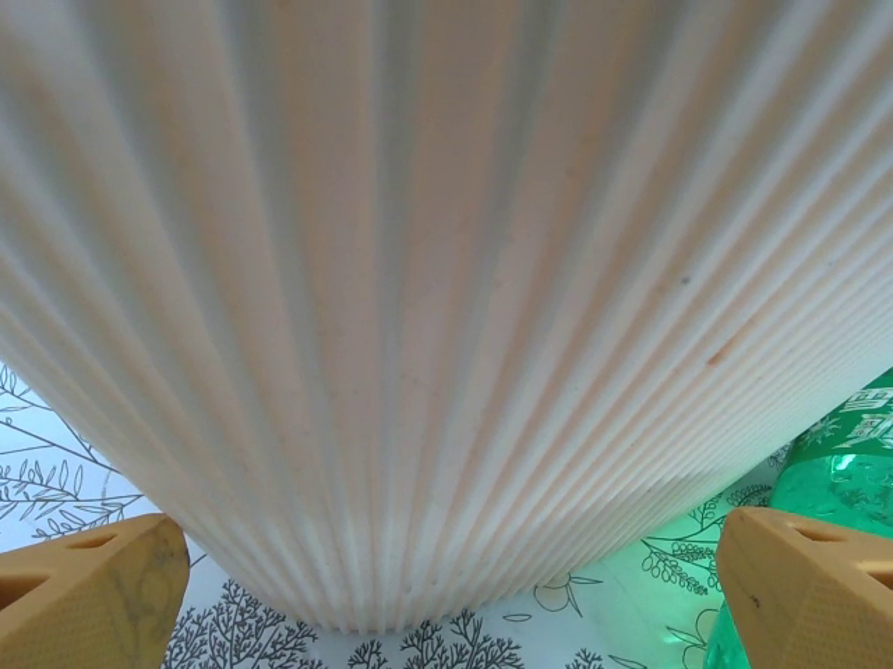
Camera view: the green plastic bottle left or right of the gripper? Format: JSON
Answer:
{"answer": "right"}
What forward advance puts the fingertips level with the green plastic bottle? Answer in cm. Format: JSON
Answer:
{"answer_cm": 7.0}
